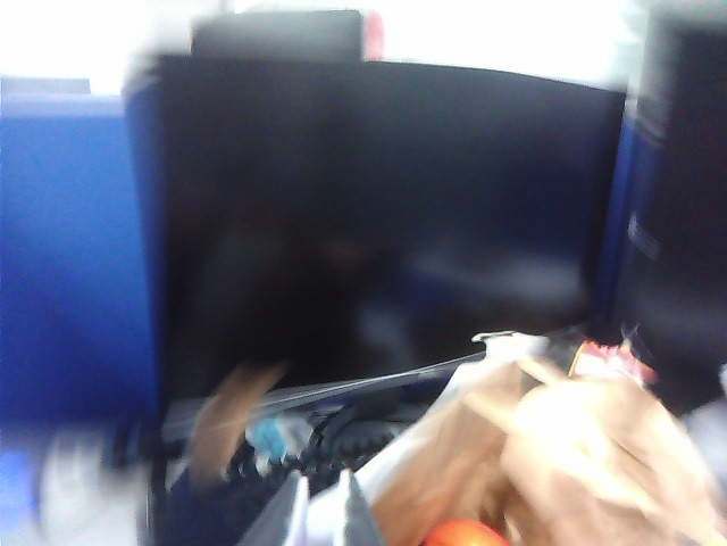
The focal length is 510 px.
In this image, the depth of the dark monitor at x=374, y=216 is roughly 53.3 centimetres.
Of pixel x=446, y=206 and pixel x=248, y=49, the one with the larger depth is pixel x=446, y=206.
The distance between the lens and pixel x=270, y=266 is 49.4 centimetres.
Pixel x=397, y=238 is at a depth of 55.5 centimetres.
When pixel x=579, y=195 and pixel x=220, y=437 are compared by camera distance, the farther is pixel x=579, y=195.
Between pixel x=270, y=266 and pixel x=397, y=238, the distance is 14.2 centimetres.
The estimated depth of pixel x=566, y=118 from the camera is 62.4 centimetres.
